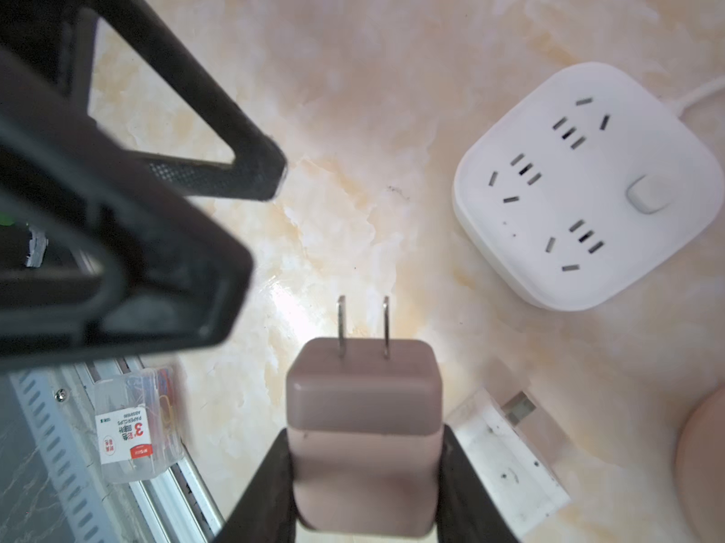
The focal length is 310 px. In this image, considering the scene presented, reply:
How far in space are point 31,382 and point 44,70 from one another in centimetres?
31.9

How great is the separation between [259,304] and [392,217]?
112 mm

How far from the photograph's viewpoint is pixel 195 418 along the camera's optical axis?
23.1cm

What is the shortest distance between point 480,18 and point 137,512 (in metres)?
0.414

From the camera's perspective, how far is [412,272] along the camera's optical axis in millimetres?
195

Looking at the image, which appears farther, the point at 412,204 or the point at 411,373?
the point at 412,204

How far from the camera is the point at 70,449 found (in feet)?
0.838

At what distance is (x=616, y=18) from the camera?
0.572ft

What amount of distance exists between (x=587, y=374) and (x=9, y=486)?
0.466 m

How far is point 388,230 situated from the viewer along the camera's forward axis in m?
0.201

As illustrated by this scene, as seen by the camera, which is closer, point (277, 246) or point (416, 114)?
point (416, 114)

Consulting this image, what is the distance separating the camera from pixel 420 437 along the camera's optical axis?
0.242 feet

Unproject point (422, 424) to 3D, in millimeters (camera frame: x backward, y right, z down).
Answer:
(-73, 15, 35)

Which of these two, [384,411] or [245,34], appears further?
[245,34]

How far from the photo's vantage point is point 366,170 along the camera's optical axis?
0.208 metres

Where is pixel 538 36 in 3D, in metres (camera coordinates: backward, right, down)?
(-0.185, 0.107, -0.134)

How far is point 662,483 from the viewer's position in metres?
0.155

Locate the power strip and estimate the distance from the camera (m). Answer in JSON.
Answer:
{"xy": [591, 188], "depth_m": 0.146}

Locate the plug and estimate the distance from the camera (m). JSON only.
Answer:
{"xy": [363, 390], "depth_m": 0.073}
